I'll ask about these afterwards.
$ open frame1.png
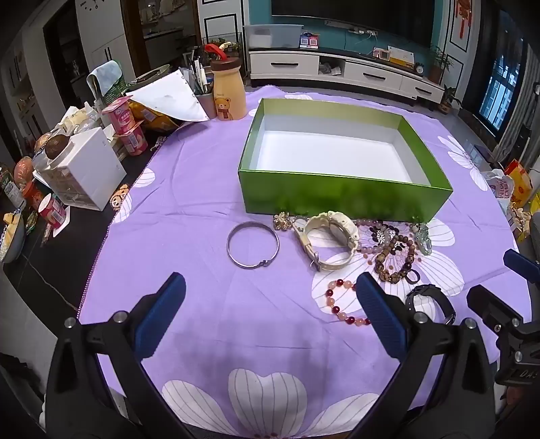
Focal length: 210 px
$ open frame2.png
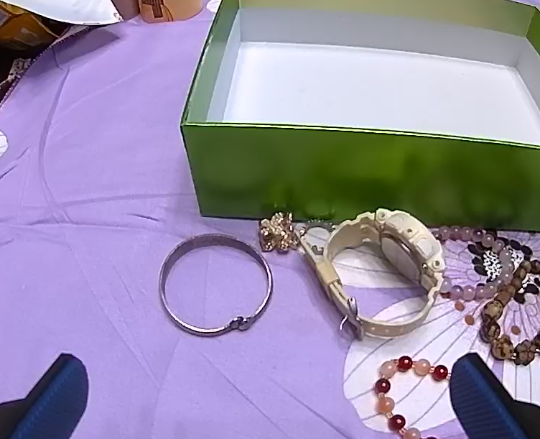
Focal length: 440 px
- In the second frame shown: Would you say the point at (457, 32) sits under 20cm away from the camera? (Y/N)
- N.
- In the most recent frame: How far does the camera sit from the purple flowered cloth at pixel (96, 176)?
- Around 28.9cm.
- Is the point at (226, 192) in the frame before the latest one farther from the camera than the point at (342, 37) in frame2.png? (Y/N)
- N.
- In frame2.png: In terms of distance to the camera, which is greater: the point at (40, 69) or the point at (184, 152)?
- The point at (40, 69).
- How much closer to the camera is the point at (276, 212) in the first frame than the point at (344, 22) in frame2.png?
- 9.9cm.
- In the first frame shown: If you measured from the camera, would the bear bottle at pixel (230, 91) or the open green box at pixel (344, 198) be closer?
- The open green box.
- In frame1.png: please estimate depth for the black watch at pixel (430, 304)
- Around 18.0cm.
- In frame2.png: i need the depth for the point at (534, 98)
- Around 33.7cm.
